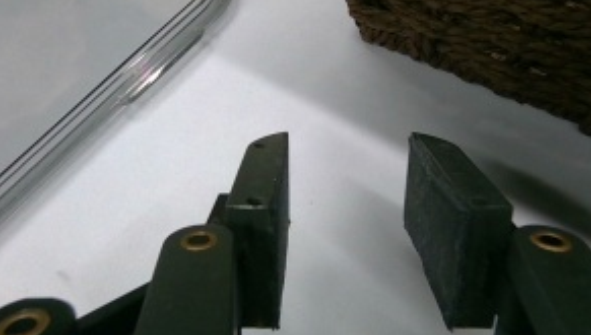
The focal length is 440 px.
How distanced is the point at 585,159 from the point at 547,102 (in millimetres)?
19

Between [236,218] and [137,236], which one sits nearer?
[236,218]

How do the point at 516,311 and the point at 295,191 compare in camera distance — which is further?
the point at 295,191

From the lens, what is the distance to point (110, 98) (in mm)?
163

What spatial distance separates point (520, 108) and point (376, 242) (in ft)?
0.203

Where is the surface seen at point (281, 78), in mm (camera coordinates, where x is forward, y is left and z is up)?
(157, 5, 32)

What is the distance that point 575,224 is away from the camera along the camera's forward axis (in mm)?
114

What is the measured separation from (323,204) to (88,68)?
0.115 m

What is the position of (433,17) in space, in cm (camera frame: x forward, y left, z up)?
(12.8, -4.1, 4.5)

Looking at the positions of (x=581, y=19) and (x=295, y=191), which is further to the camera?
(x=295, y=191)

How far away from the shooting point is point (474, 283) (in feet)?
0.238

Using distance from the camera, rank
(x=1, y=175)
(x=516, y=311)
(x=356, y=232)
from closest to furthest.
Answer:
(x=516, y=311) < (x=356, y=232) < (x=1, y=175)

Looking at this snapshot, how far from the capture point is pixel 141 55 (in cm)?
17.1

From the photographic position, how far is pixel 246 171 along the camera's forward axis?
0.274 feet

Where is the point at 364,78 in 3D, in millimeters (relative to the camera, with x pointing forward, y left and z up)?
(150, -24, 31)

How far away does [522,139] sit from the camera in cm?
12.8

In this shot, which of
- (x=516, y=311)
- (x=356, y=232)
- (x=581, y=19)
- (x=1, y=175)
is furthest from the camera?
(x=1, y=175)

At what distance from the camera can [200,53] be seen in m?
0.170

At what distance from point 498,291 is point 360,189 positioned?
62mm

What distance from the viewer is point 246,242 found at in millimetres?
74

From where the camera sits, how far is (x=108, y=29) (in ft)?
0.613

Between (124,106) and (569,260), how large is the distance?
148 millimetres

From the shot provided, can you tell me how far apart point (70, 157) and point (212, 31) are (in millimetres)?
71
